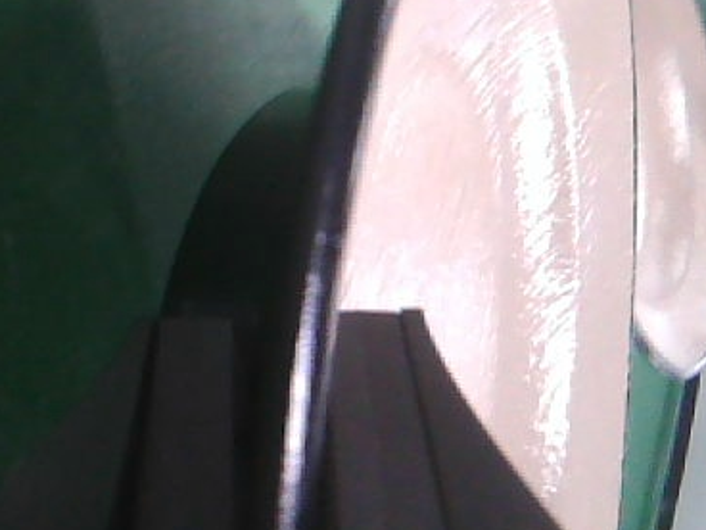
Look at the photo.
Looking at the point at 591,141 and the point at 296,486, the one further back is the point at 591,141.
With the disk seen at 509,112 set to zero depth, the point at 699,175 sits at 28.2 cm.
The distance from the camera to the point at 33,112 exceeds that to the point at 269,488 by 8.5 cm.
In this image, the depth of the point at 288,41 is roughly 24.3 cm.
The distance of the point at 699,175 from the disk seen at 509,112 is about 31.5 cm.
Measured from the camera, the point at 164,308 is 18.7 cm away.
